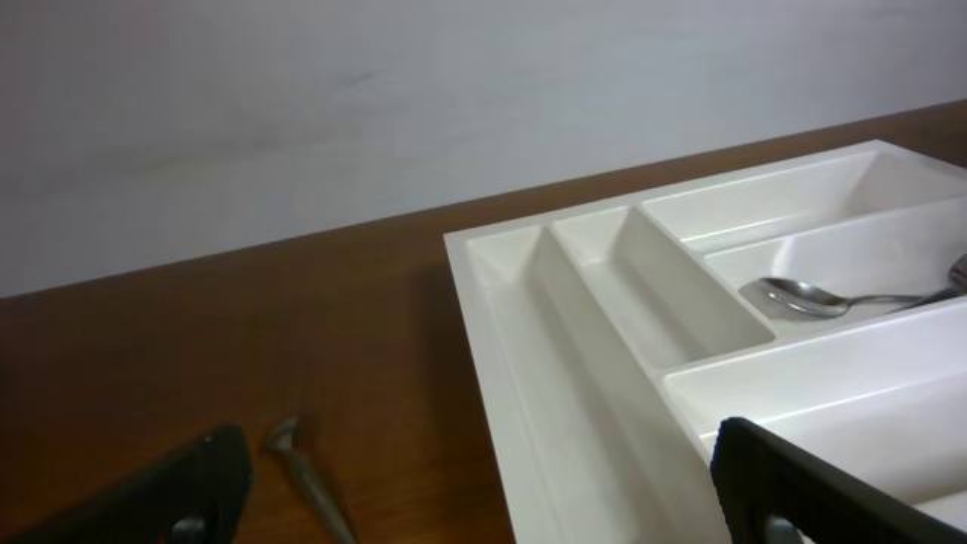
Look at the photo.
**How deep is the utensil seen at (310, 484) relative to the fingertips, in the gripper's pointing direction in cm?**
13.4 cm

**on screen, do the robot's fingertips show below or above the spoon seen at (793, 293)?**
Below

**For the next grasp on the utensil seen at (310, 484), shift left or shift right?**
Left

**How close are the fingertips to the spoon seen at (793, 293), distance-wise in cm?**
35.5 cm

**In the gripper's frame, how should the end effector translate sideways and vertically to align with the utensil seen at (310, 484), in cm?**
Left: 10.3 cm, then down: 16.8 cm

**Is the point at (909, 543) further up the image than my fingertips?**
No

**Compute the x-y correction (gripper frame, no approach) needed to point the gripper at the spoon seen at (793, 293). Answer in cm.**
Right: 23.1 cm, then down: 10.2 cm

